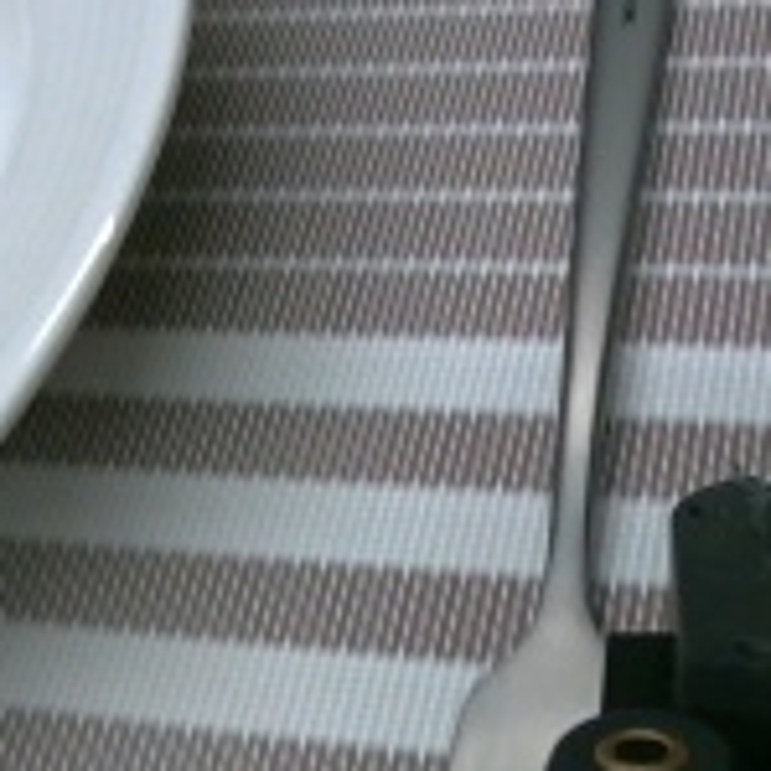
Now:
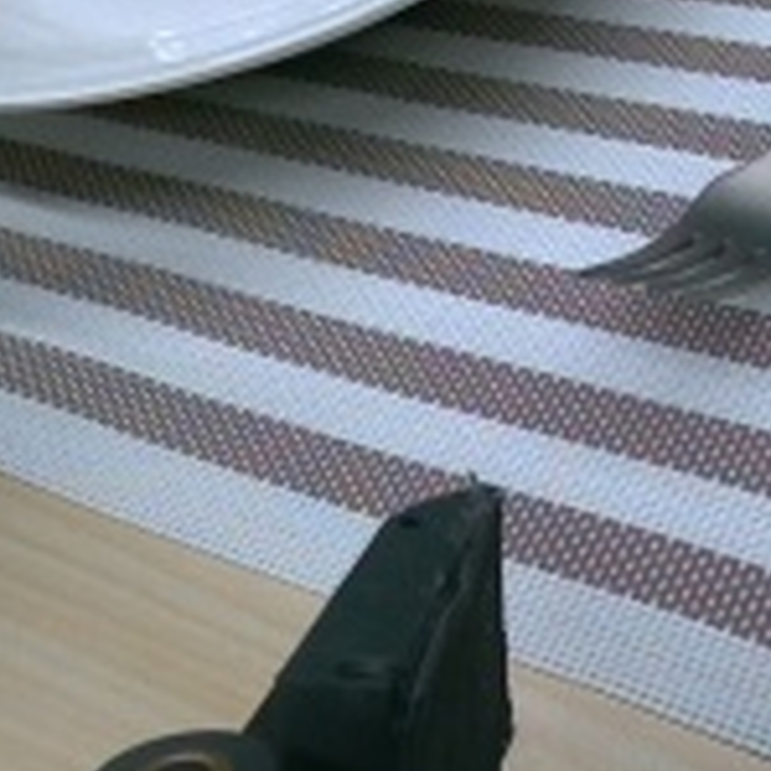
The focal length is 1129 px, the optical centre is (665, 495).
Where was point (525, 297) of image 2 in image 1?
out of view
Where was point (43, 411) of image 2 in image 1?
out of view
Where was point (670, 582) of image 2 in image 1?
out of view
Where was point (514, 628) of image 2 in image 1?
out of view
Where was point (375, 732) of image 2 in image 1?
on the gripper
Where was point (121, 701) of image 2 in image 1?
out of view
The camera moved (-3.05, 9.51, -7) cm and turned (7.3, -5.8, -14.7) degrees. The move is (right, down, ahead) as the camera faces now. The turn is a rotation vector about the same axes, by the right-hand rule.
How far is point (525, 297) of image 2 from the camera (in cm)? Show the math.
Match in image 1: out of view, so can't triangulate
Estimated depth ~ 19.8 cm
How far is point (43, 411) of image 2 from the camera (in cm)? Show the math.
Match in image 1: out of view, so can't triangulate
Estimated depth ~ 19.8 cm
